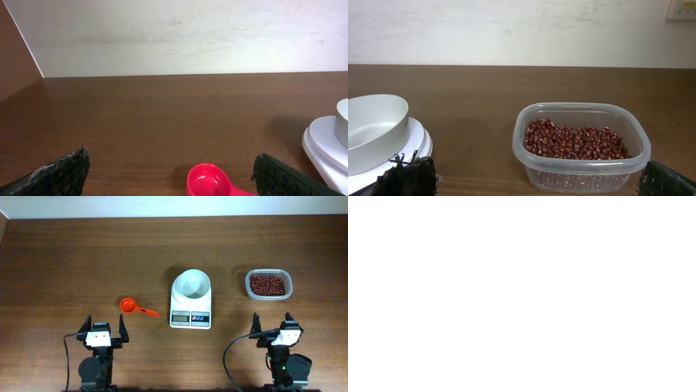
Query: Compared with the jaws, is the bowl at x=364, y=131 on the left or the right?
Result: left
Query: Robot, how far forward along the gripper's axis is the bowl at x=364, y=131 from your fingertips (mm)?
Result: 179
